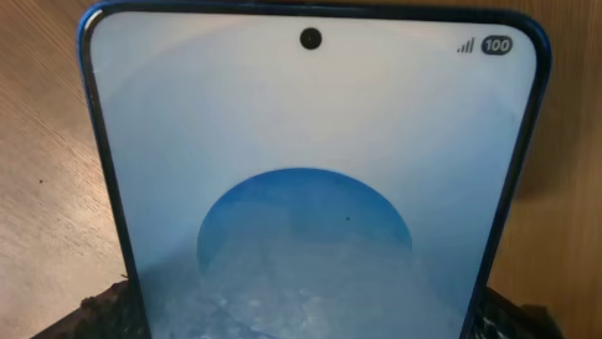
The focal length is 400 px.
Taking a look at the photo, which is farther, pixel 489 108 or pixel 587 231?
pixel 587 231

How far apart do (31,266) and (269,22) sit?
0.349m

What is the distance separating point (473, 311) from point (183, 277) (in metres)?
0.062

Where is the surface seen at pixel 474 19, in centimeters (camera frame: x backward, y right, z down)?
(-6.0, 2.7, -2.3)

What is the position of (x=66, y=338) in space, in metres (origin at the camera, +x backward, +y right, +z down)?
(-0.067, -0.038, 0.028)

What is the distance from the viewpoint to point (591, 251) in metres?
0.468

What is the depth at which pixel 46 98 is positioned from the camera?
23.3 centimetres

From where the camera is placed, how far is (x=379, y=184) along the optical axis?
0.074 meters

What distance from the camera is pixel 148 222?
0.264 ft

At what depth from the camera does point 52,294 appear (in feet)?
1.157

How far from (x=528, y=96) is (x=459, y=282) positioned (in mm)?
40

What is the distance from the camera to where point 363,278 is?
83 millimetres

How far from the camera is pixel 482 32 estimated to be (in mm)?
60

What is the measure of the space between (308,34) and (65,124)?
232 mm

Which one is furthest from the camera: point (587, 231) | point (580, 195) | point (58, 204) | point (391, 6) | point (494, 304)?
point (587, 231)

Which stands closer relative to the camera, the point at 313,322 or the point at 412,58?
the point at 412,58

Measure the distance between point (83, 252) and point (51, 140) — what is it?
0.112m

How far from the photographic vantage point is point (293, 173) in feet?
0.243

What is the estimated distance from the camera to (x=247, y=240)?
3.18 inches

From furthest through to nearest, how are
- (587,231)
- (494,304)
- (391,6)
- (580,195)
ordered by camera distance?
(587,231) > (580,195) > (494,304) > (391,6)

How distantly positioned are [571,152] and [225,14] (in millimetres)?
370

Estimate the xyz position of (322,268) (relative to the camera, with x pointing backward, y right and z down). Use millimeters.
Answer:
(-83, 4, 20)

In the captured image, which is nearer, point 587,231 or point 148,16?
point 148,16
